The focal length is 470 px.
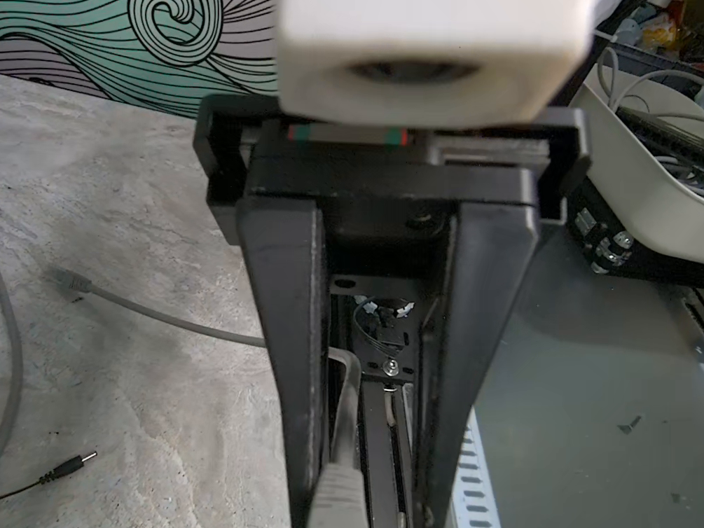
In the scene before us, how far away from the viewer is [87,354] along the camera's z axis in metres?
0.36

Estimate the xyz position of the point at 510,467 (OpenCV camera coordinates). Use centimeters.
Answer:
(13.8, 16.8, 41.2)

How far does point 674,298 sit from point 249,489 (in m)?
0.63

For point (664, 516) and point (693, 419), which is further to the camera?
point (693, 419)

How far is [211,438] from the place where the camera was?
34.9cm

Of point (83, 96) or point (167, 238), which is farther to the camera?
point (83, 96)

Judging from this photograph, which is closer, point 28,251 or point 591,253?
point 28,251

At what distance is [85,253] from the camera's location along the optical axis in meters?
0.43

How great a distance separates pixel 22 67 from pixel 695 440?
914 mm

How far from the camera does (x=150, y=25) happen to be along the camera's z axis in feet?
2.01

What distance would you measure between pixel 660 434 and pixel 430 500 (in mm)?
492

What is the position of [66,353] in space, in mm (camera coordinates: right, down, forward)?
(-227, 67, 359)

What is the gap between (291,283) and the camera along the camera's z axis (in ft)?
0.38

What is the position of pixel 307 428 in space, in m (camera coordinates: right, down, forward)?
(-0.011, 0.037, 0.111)

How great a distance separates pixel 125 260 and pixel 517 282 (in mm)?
409

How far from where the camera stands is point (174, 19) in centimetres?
61.0

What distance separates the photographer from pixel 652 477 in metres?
0.45

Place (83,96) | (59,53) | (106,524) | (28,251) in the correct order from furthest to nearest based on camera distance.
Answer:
(59,53) > (83,96) > (28,251) > (106,524)

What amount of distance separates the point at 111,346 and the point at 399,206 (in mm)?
338

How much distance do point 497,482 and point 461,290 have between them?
343 millimetres

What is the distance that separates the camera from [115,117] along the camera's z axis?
1.878 ft

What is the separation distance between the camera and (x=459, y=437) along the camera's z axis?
4.48 inches

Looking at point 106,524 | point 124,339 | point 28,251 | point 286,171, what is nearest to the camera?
point 286,171
